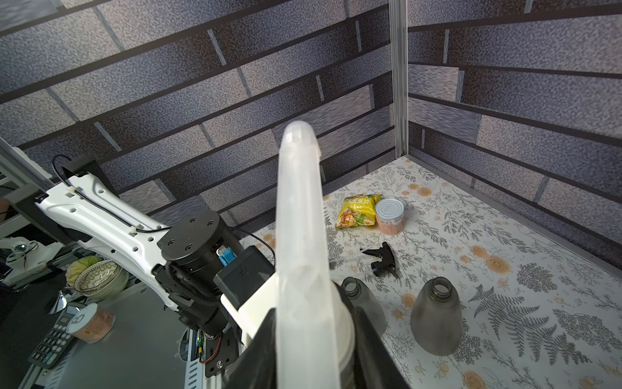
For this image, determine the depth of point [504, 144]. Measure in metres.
0.528 m or so.
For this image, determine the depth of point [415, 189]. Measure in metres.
0.692 m or so.
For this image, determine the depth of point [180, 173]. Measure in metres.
0.626 m or so.
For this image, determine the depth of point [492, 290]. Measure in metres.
0.433 m or so.
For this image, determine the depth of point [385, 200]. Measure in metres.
0.604 m or so.
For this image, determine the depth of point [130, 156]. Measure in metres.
0.562 m or so.
